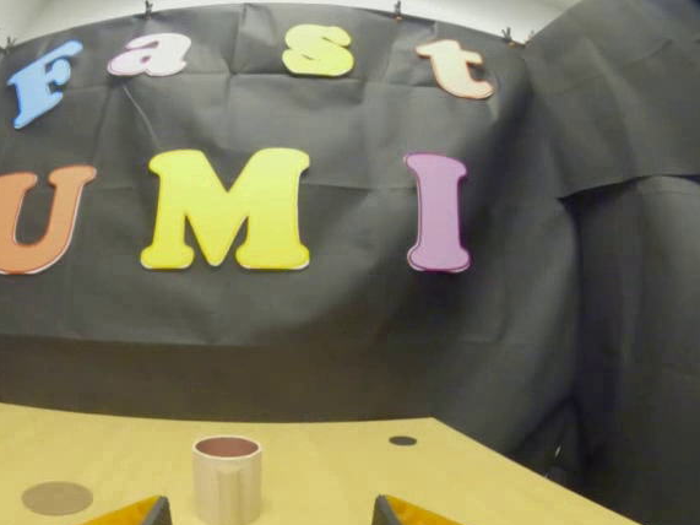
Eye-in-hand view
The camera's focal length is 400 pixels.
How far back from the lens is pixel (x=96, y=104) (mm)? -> About 790 mm.
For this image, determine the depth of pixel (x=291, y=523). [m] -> Somewhere near 0.329 m.
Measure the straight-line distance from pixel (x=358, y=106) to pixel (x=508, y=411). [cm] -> Roughly 91.6 cm in a straight line.
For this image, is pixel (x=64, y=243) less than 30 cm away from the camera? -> no
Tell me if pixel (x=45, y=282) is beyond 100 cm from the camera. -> no
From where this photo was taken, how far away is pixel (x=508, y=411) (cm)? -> Its depth is about 81.9 cm.
